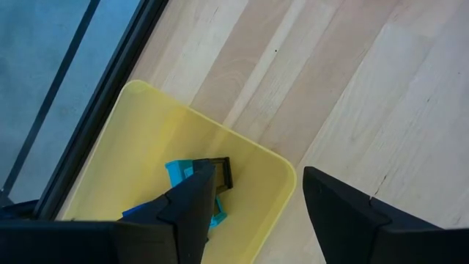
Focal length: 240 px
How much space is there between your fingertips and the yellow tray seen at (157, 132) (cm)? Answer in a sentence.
Measured at the fingertips, my distance to the yellow tray seen at (157, 132) is 21.5 cm.
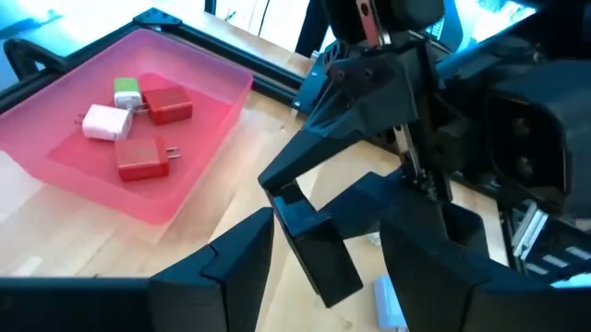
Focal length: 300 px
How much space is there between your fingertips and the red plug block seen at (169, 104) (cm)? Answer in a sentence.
Measured at the fingertips, my distance to the red plug block seen at (169, 104) is 37.7 cm.
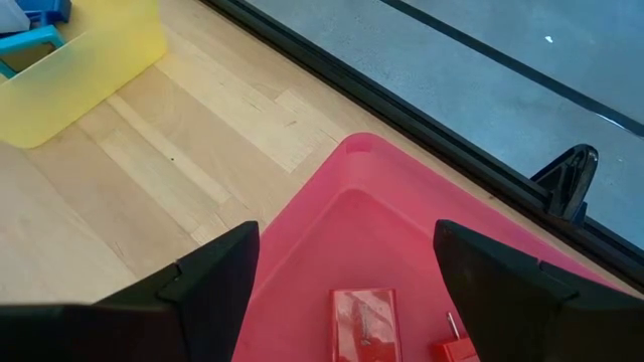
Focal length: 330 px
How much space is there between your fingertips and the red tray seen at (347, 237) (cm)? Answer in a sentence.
Measured at the fingertips, my distance to the red tray seen at (347, 237) is 15.8 cm.
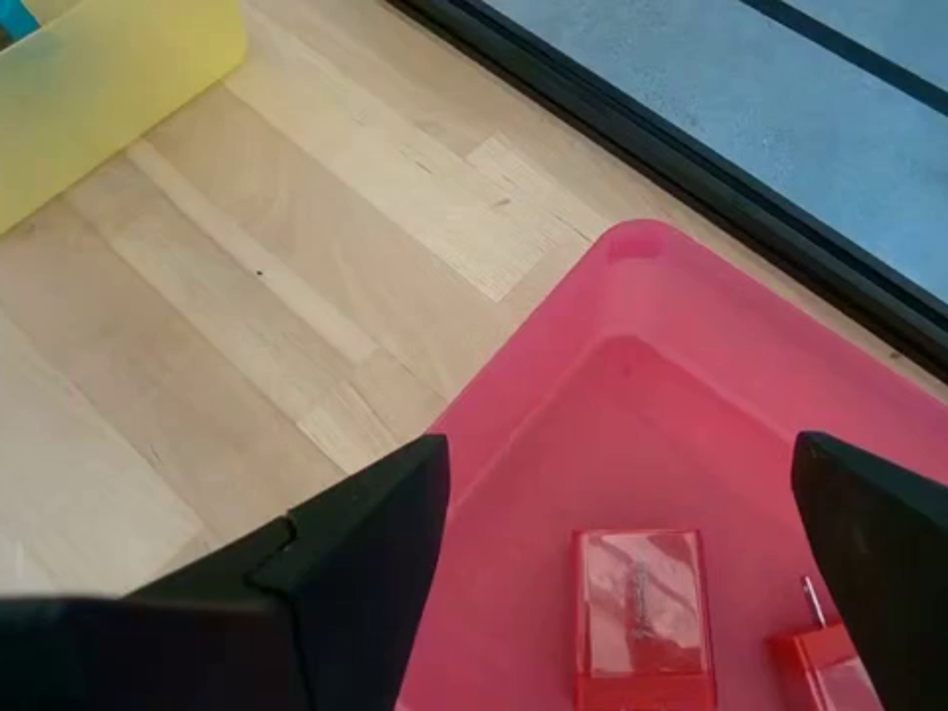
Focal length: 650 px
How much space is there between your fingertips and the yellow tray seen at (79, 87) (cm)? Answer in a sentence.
Measured at the fingertips, my distance to the yellow tray seen at (79, 87) is 30.4 cm.
